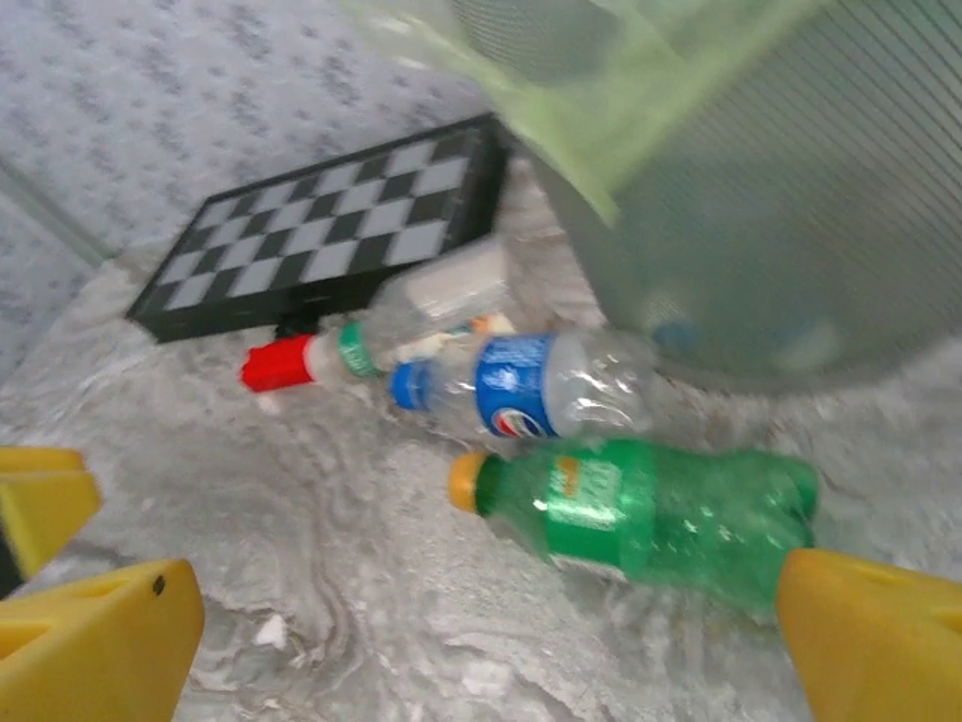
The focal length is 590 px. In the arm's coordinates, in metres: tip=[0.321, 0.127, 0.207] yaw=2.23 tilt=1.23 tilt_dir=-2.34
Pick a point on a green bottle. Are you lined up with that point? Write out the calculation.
Green bottle: at (648, 518)
Going straight down, the gripper lands: below the picture
Gap right in the picture ~ 0.014 m
Gap up in the picture ~ 0.072 m
Picture right, in the arm's axes = (cos(yaw), sin(yaw)) = (cos(2.23), sin(2.23)) = (-0.612, 0.790)
Picture up, in the arm's axes = (-sin(yaw), cos(yaw)) = (-0.790, -0.612)
Move = gap right * picture right + gap up * picture up = 0.014 * (-0.612, 0.790) + 0.072 * (-0.790, -0.612) = (-0.065, -0.033) m
New position = tip + move = (0.321, 0.127) + (-0.065, -0.033) = (0.256, 0.094) m
Distance to move = sqrt((-0.065)**2 + (-0.033)**2) = 0.073 m
Lined up (within 0.02 m)? 0.073 >= 0.02, so no
